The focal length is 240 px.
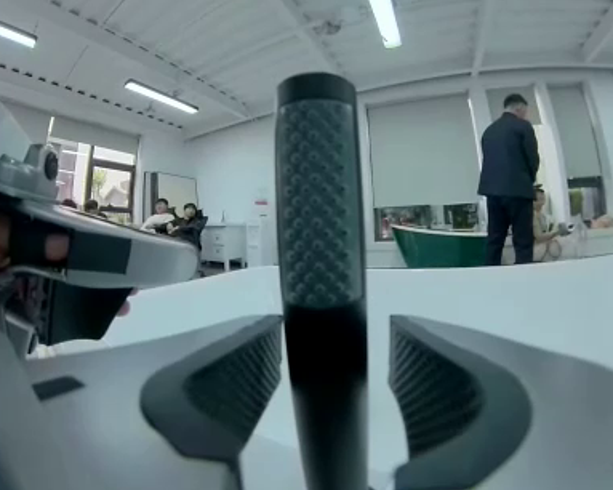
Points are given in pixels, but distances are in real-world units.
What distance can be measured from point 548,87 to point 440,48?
1673 mm

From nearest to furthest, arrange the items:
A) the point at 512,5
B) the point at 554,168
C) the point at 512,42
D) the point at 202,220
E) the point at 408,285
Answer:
the point at 408,285 < the point at 512,5 < the point at 512,42 < the point at 554,168 < the point at 202,220

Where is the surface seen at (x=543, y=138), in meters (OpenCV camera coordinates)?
(3.081, -1.250, 2.058)

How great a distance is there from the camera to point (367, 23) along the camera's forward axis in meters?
1.79

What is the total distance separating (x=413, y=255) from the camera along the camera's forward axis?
240.7 cm

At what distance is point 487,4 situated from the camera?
1.11 metres

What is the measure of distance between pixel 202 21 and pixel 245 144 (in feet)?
7.61

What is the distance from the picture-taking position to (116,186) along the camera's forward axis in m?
3.87

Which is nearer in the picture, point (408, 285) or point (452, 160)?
point (408, 285)

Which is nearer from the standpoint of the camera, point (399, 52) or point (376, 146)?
point (399, 52)

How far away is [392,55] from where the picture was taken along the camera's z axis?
2.29m

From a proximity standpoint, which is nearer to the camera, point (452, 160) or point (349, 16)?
point (349, 16)

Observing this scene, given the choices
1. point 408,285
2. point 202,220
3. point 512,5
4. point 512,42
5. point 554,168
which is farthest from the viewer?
point 202,220

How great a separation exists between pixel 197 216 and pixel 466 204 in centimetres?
389.3

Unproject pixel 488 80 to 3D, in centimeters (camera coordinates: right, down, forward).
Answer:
(244.7, -212.7, 220.2)

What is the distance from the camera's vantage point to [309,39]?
1911mm

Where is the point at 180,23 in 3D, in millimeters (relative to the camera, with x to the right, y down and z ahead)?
(-1414, -2184, 1736)

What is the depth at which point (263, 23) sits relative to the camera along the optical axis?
72.47 inches

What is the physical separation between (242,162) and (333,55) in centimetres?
241.8

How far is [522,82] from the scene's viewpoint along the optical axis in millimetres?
1982

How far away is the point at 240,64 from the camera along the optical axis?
8.353 feet

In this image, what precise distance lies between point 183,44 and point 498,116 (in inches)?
160.70

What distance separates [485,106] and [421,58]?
3.578ft
